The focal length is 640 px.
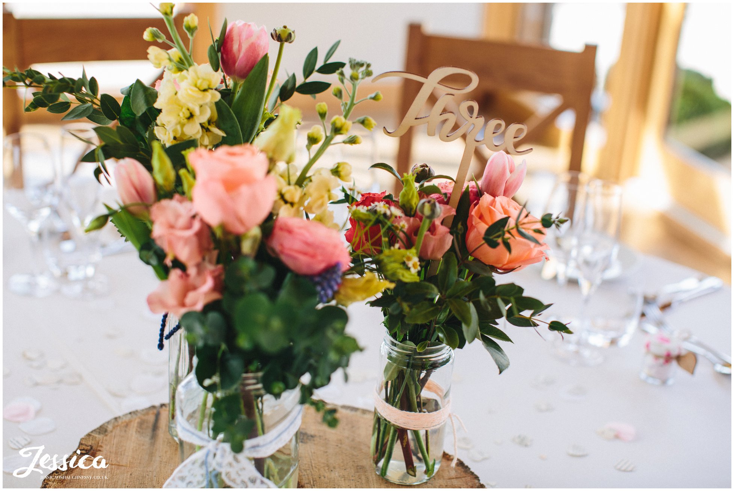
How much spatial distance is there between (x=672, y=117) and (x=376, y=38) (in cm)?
224

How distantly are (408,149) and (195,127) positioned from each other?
1.39 m

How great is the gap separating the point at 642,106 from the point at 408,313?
3.50m

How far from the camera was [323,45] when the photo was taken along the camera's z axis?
448cm

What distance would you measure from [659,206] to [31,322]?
3.38 metres

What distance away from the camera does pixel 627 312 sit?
1.13 metres

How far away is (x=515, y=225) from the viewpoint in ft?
1.82

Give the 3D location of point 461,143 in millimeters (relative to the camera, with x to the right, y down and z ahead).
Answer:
(565, -606, 3801)

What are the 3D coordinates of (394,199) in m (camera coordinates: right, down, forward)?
(0.03, -0.05, 0.63)

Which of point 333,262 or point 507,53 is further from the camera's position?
point 507,53

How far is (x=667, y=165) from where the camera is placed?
11.4 ft

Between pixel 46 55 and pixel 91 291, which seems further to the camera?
pixel 46 55

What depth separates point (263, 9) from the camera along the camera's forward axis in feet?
14.1

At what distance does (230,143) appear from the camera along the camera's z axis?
589 mm

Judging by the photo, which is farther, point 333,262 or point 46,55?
point 46,55

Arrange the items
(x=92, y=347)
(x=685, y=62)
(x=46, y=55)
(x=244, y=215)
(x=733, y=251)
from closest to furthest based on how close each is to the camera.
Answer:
(x=244, y=215), (x=92, y=347), (x=733, y=251), (x=46, y=55), (x=685, y=62)

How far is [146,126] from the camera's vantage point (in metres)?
0.62

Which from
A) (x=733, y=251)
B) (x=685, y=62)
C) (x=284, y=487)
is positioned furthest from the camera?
(x=685, y=62)

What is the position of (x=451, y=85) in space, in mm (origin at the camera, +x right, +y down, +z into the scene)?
(482, -913, 3633)

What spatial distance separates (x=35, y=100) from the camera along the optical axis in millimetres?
607

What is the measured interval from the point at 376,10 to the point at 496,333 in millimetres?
4436

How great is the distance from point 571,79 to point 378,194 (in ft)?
4.28

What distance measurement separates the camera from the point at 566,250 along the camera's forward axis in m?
1.07
